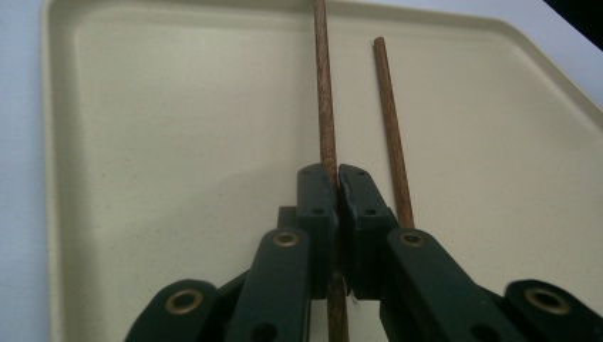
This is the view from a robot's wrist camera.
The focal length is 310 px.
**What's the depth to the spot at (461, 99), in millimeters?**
approximately 223 mm

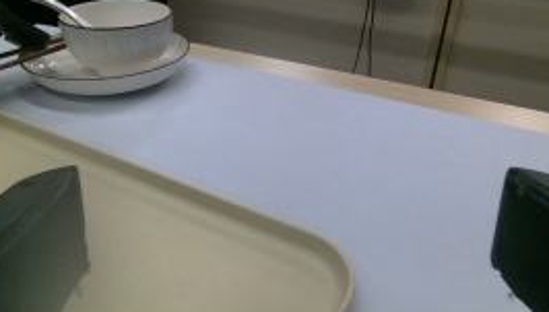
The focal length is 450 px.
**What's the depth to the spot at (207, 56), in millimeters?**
approximately 594 mm

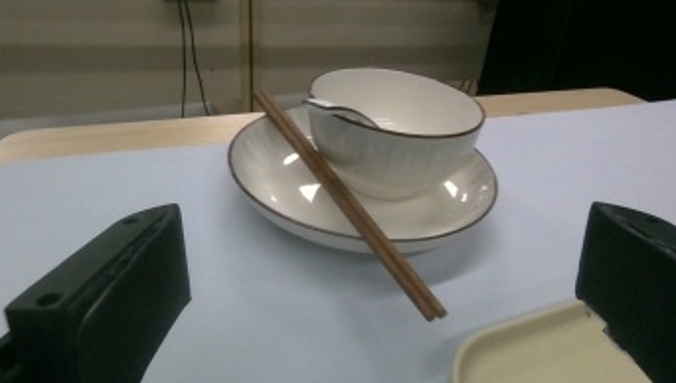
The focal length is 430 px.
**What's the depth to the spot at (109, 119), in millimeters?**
approximately 1299 mm

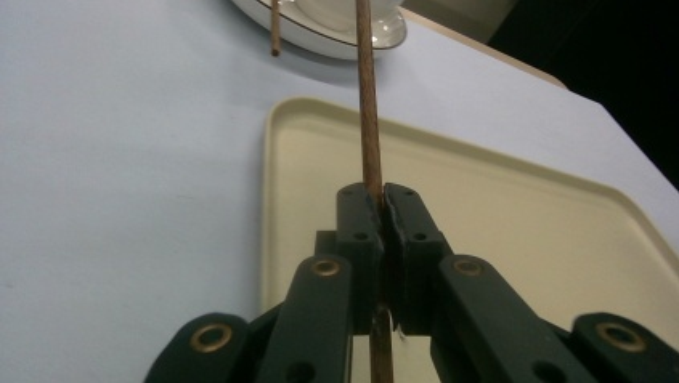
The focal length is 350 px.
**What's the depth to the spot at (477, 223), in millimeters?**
approximately 234 mm

